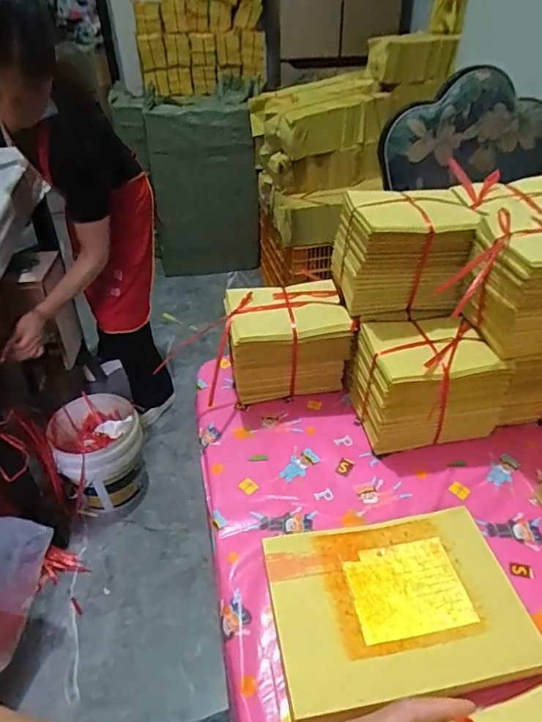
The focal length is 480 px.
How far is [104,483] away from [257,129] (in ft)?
4.924

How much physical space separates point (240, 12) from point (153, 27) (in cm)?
39.7

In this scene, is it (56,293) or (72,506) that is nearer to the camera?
(56,293)

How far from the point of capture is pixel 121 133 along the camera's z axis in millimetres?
2287

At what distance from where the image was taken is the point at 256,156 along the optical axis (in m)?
2.092

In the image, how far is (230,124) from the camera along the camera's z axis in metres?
2.028

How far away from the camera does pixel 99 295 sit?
61.13 inches

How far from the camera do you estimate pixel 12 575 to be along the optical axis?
0.972 metres

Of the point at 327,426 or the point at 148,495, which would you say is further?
the point at 148,495

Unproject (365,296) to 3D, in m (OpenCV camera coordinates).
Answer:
(0.126, -0.086, 0.642)

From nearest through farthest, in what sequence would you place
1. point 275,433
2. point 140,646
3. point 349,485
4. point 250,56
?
point 349,485
point 275,433
point 140,646
point 250,56

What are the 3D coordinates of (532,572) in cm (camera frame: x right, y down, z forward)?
(27.5, 22.2, 50.7)

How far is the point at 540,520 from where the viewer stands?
0.555 m

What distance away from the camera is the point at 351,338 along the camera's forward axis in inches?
25.96

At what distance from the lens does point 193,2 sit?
6.785 ft

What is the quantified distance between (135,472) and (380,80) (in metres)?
1.813

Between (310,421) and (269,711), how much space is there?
13.74 inches

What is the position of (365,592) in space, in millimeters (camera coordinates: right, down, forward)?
(92, 226, 469)

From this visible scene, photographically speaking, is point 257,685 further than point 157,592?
No

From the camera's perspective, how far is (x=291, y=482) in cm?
60.2

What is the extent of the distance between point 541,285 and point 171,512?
4.020 feet

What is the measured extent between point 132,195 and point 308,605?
1.143 meters

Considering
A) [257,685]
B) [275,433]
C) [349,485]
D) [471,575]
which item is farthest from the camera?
[275,433]
